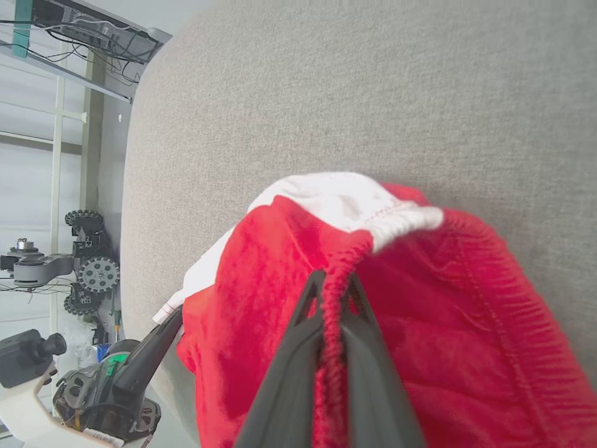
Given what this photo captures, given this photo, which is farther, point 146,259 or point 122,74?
point 122,74

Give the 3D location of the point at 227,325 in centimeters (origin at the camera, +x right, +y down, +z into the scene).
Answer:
(-3.1, 4.6, 13.9)

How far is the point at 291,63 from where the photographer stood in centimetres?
21.0

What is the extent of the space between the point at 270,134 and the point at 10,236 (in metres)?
2.25

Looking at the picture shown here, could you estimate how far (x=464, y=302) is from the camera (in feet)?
0.34

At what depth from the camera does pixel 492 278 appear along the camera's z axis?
0.313 feet

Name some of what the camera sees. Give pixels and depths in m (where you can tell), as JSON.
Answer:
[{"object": "wheeled machine", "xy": [53, 267], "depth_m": 1.370}, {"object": "garment", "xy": [439, 348]}]

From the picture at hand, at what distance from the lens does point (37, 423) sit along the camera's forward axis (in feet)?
0.73

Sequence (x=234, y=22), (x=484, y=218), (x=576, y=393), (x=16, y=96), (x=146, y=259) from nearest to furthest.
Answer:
(x=576, y=393) < (x=484, y=218) < (x=234, y=22) < (x=146, y=259) < (x=16, y=96)

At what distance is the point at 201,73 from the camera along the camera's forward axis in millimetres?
321

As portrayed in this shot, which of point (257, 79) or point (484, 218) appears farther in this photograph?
point (257, 79)

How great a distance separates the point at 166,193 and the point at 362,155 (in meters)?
0.27

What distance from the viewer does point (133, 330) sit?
0.42 metres

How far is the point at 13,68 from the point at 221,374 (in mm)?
2318

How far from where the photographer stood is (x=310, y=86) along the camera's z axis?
0.19 meters

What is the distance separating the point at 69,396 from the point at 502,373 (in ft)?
0.99

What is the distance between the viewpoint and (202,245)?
0.27 metres

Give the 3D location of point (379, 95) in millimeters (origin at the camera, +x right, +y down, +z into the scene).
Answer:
(41, -65, 150)
